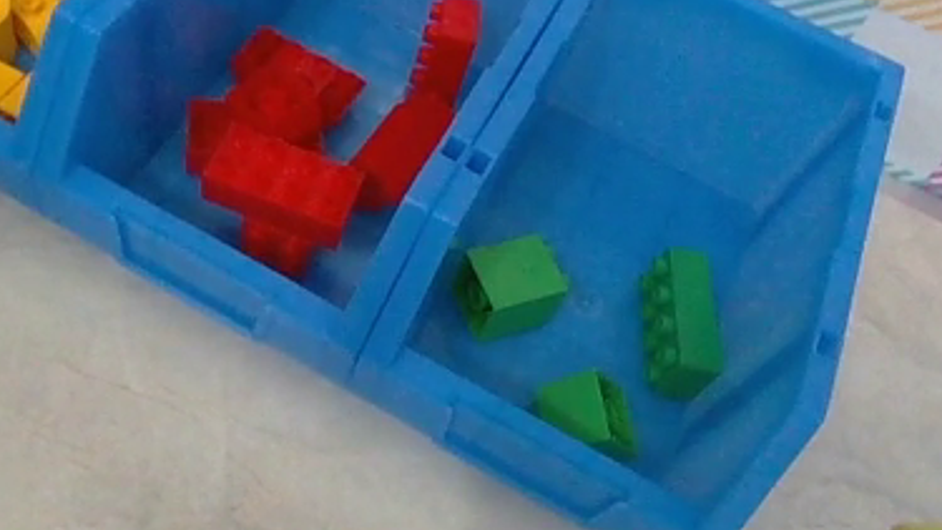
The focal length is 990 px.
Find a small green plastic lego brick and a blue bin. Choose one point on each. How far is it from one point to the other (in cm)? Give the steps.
Small green plastic lego brick: pixel (508, 282), depth ~ 43.7 cm
Blue bin: pixel (679, 116), depth ~ 51.5 cm
Gap in the image plane ~ 12.9 cm
Depth gap = 51.5 - 43.7 = 7.8 cm
Total distance = sqrt(gap in the image plane**2 + depth gap**2) = sqrt(12.9**2 + 7.8**2) = 15.1 cm
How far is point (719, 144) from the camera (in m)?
0.515
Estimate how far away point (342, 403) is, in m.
0.427
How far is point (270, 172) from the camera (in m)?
0.422
